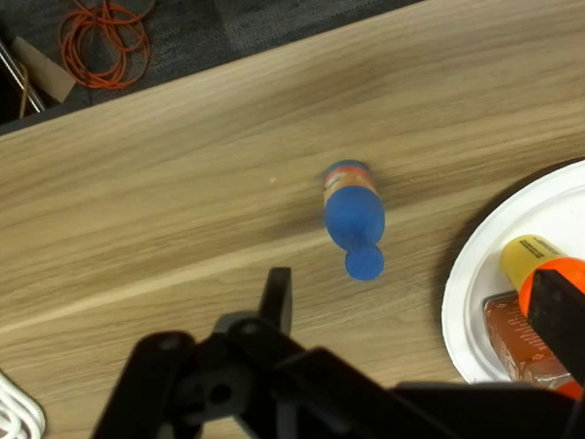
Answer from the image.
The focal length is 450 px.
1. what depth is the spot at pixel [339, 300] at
33.4 centimetres.
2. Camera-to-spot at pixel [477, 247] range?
29.1 centimetres.
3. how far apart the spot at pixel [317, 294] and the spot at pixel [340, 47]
17.2 centimetres.
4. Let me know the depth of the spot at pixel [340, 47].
26.2 centimetres.
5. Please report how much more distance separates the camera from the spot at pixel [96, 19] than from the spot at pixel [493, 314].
97.9 centimetres.
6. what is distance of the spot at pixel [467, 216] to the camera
30.2 centimetres.
